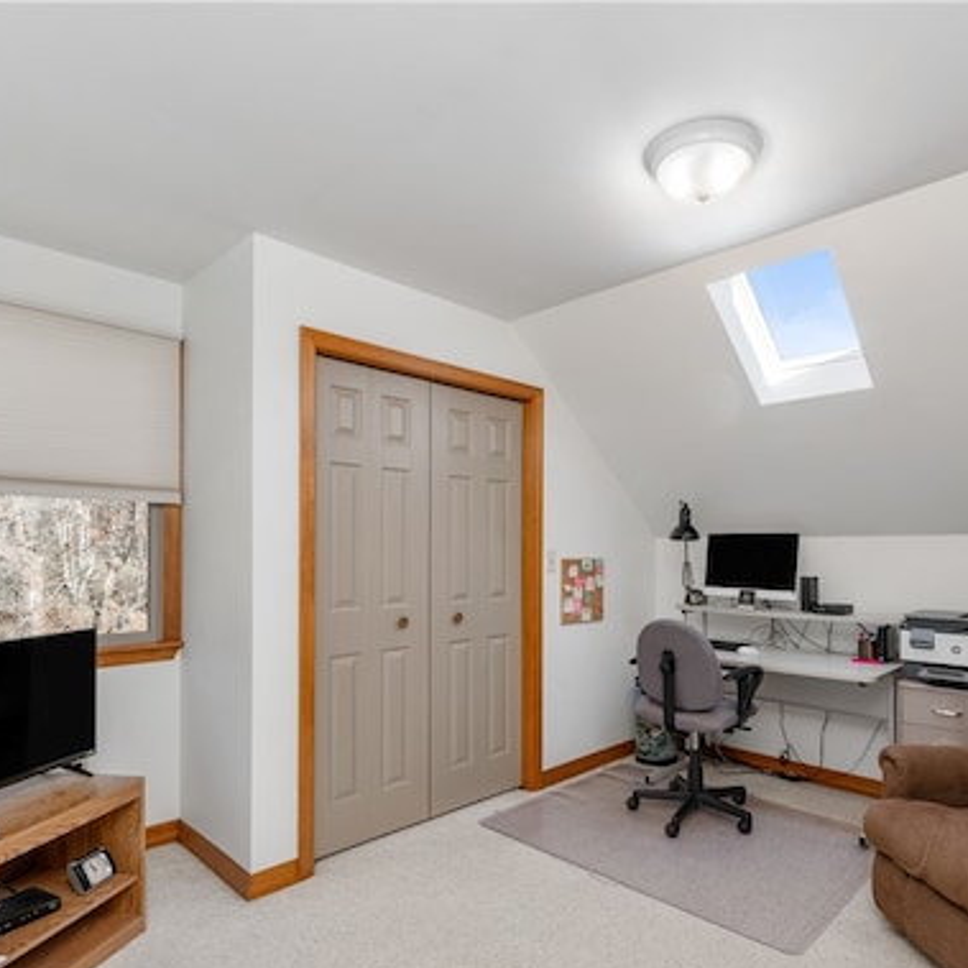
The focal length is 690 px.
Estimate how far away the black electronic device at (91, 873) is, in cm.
230.0
